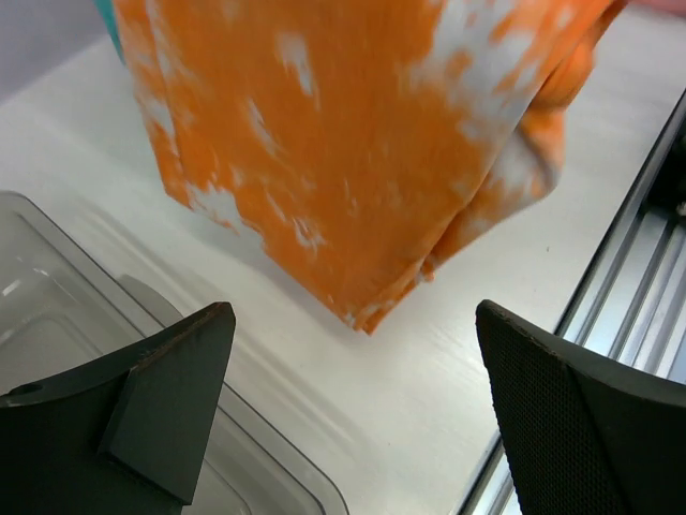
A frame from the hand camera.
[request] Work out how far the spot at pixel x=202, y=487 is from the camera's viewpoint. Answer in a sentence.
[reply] I'd say 0.335 m.
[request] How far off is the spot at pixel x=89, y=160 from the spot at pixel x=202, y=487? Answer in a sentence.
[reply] They're about 0.393 m apart.
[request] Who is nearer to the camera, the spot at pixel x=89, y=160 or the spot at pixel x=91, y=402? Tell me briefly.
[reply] The spot at pixel x=91, y=402, I think.
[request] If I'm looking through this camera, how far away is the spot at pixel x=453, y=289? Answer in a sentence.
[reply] I'd estimate 0.411 m.
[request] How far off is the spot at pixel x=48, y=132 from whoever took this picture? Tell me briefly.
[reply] Depth: 0.520 m.
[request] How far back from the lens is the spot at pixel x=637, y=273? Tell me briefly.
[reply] Around 0.412 m.
